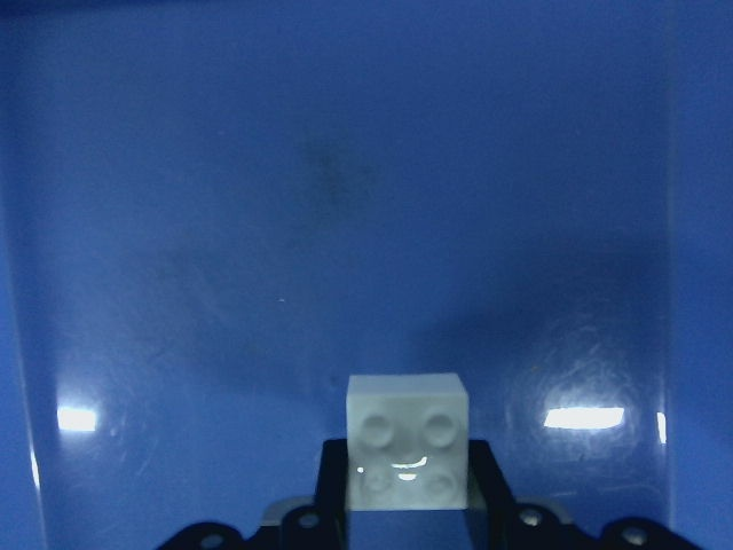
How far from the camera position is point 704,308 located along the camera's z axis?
15.5 cm

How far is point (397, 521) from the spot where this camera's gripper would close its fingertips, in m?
0.026

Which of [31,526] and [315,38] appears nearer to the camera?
[315,38]

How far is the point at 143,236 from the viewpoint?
0.541 feet

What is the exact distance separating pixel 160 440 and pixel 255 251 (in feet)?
0.231

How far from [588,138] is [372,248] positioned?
0.234 feet

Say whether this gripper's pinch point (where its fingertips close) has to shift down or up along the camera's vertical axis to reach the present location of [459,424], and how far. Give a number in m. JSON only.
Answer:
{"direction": "up", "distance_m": 0.018}

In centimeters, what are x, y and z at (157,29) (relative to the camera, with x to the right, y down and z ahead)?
(-6.4, -7.3, 15.7)

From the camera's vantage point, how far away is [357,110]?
0.517 ft

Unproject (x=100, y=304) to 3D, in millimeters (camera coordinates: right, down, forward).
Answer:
(-86, 10, 168)

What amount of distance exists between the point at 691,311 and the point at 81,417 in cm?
19.4

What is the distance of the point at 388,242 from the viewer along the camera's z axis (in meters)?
0.162

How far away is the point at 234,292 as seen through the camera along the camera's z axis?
6.53 inches

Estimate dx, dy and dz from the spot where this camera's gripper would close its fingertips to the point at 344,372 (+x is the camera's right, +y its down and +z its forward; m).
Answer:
(-0.020, -0.027, 0.007)

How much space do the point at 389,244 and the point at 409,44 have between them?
5.9 cm

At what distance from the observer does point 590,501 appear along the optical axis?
0.555 ft

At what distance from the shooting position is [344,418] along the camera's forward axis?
16.9 cm

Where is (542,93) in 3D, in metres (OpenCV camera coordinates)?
(0.050, -0.053, 0.155)

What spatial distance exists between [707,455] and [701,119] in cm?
9.9

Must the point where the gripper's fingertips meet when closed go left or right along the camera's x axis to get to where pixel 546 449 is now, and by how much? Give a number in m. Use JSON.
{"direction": "right", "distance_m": 0.044}

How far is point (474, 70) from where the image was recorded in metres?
0.155

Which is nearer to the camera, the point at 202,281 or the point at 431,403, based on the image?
the point at 431,403

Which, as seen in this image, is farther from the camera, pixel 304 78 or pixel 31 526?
pixel 31 526

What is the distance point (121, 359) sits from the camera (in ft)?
0.558

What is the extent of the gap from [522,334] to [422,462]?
0.050m
